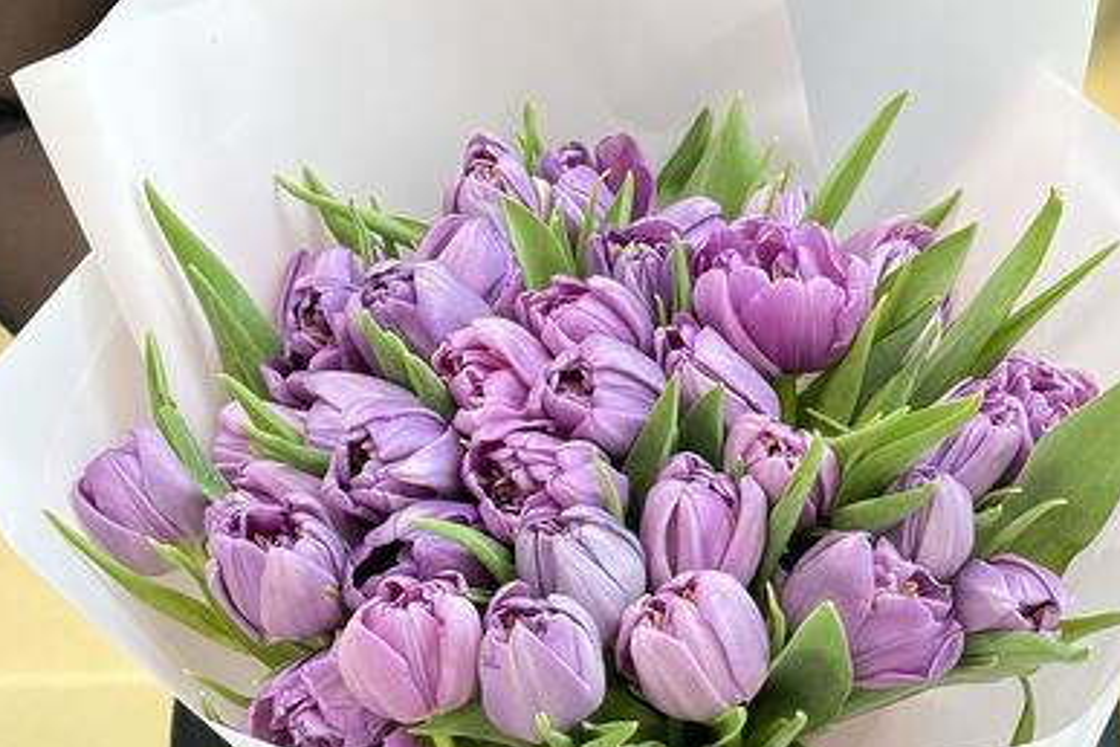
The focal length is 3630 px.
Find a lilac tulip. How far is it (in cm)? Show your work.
Pixel: (782, 293)
Edges: (696, 259), (860, 325)
Span in pixels = √((860 - 696)² + (325 - 259)²) = 177 px
Physical span ≈ 5.5 cm
Depth = focal length · physical span / span in pixels = 3630 · 5.5 / 177 = 112.8 cm
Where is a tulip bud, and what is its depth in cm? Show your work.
Pixel: (696, 647)
Edges: (617, 655), (765, 635)
Span in pixels = √((765 - 617)² + (655 - 635)²) = 149 px
Physical span ≈ 4.4 cm
Depth = focal length · physical span / span in pixels = 3630 · 4.4 / 149 = 107.2 cm
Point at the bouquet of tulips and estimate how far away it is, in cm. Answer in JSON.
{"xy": [620, 464], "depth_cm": 110.3}
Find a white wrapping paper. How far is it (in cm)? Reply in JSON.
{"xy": [643, 62], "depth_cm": 129.2}
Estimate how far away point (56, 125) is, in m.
1.191
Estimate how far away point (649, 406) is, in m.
1.100
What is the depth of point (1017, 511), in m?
1.126
